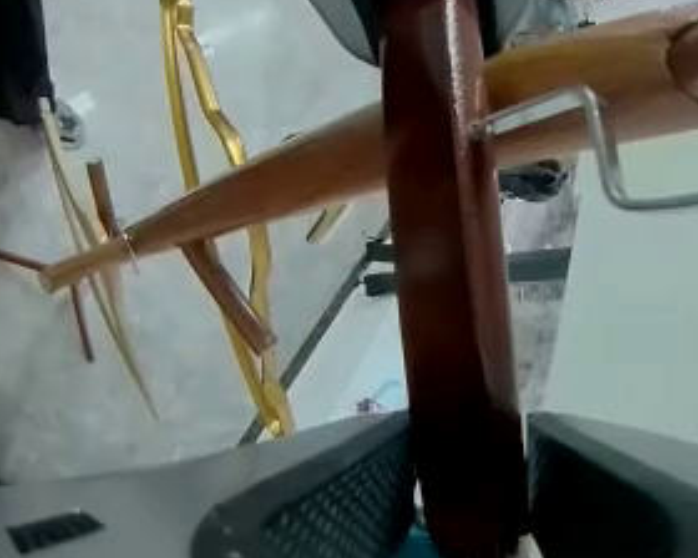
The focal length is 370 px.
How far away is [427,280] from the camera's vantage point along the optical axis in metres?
0.106

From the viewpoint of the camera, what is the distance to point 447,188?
10.2cm

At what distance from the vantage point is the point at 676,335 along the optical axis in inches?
32.46

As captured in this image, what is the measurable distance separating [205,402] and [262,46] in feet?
4.999

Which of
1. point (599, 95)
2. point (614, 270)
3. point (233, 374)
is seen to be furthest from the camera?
point (233, 374)

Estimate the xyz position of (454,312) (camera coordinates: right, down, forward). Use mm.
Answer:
(29, 10, 103)

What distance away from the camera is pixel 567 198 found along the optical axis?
73.91 inches

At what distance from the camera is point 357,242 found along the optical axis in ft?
6.727

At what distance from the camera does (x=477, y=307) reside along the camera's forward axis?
0.326ft

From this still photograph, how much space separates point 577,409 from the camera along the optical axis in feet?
3.007

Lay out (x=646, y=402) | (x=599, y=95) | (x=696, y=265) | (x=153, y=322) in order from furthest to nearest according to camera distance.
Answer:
(x=153, y=322), (x=696, y=265), (x=646, y=402), (x=599, y=95)

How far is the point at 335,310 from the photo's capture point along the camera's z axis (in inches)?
73.35

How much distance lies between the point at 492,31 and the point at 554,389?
116.5cm

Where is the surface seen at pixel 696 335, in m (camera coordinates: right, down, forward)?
(0.968, 0.197, 0.776)

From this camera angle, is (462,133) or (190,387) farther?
(190,387)

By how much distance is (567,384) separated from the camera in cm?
99.0

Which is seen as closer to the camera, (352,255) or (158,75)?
(158,75)

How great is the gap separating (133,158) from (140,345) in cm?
63.9

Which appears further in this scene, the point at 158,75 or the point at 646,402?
the point at 158,75

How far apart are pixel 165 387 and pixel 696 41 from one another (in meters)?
1.619

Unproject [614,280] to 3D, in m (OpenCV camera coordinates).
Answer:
(0.924, 0.025, 1.107)

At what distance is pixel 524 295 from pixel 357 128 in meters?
1.579

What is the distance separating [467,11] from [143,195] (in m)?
1.470
